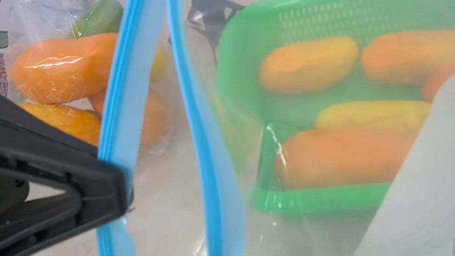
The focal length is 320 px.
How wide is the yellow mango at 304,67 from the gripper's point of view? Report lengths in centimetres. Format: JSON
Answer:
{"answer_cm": 5.8}
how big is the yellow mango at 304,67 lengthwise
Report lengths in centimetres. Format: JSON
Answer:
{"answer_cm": 11.2}
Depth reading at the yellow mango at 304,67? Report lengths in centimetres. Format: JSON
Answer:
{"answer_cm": 36.0}
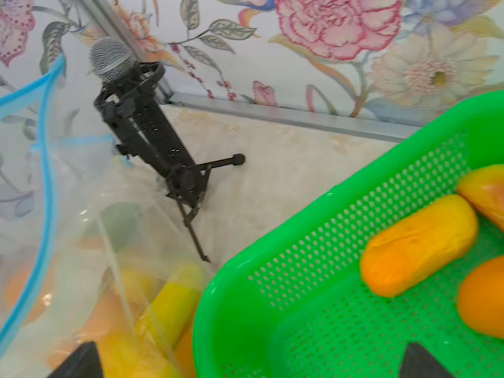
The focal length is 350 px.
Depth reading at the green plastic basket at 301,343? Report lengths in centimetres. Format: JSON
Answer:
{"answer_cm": 35.7}
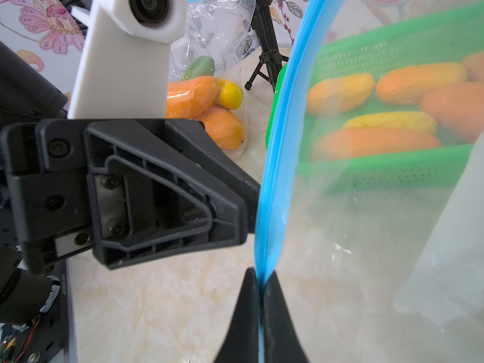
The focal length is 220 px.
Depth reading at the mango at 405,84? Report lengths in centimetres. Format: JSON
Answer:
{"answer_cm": 32.3}
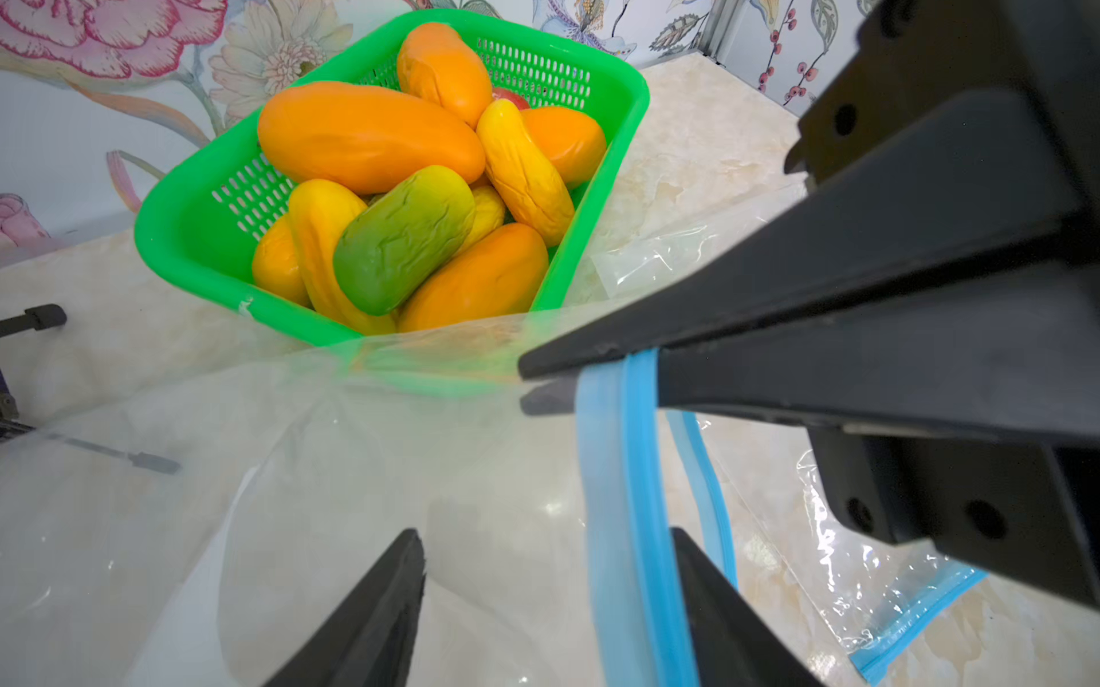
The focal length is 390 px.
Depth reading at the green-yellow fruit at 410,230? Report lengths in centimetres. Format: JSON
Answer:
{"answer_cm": 23.7}
